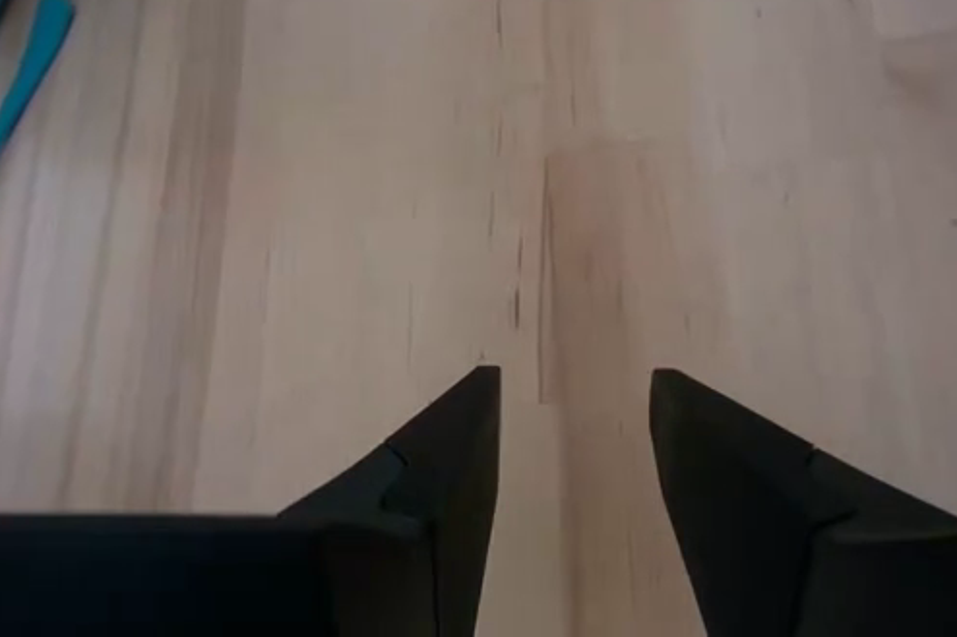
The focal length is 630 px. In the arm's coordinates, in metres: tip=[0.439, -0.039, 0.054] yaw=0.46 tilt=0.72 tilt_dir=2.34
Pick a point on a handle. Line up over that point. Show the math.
Handle: at (53, 14)
Spot straight below the gripper: (627, 438)
Error right in the picture ~ -0.220 m
Error up in the picture ~ 0.170 m
Picture right, in the arm's axes = (cos(yaw), sin(yaw)) = (cos(0.46), sin(0.46)) = (0.896, 0.444)
Picture up, in the arm's axes = (-sin(yaw), cos(yaw)) = (-0.444, 0.896)
Move = error right * picture right + error up * picture up = -0.220 * (0.896, 0.444) + 0.170 * (-0.444, 0.896) = (-0.273, 0.055) m
New position = tip + move = (0.439, -0.039) + (-0.273, 0.055) = (0.166, 0.016) m
Length of the move = sqrt((-0.273)**2 + 0.055**2) = 0.278 m
Lined up before the move (within 0.02 m)? 0.278 >= 0.02, so no
